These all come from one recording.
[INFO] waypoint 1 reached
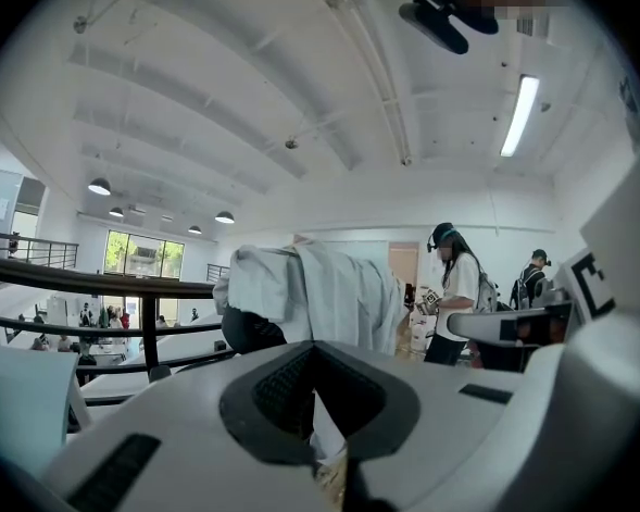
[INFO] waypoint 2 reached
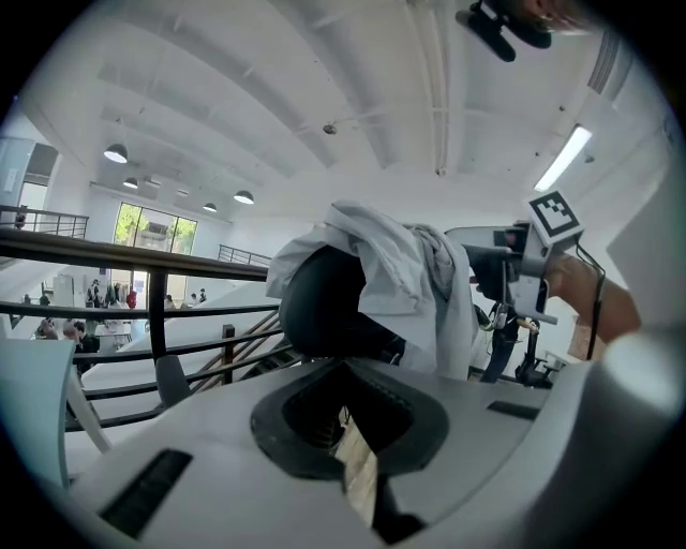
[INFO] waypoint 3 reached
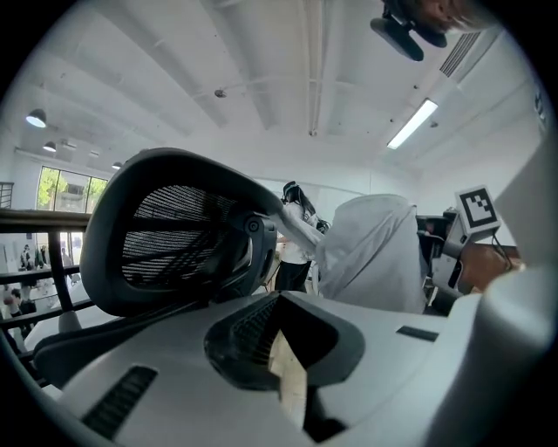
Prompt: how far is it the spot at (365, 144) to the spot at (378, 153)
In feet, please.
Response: 1.2 feet.

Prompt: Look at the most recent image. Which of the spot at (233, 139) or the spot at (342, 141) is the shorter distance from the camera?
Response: The spot at (342, 141).

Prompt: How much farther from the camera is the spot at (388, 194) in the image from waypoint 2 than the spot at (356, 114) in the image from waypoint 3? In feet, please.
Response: 3.9 feet.

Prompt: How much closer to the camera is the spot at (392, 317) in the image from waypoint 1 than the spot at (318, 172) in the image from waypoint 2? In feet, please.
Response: 12.1 feet.

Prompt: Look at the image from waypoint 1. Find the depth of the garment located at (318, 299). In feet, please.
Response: 0.6 feet.

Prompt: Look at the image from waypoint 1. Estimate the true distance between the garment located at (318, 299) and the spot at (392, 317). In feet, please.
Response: 0.5 feet.

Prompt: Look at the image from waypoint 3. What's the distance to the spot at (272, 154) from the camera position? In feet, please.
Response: 9.8 feet.

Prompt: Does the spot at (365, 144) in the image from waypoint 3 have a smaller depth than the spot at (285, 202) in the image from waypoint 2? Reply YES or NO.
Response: YES.

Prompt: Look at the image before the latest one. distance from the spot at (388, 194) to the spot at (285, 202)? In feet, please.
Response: 10.3 feet.

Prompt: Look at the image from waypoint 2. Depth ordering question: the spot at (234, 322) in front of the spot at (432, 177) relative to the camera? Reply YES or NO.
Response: YES.

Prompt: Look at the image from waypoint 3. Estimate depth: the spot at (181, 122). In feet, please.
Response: 9.1 feet.

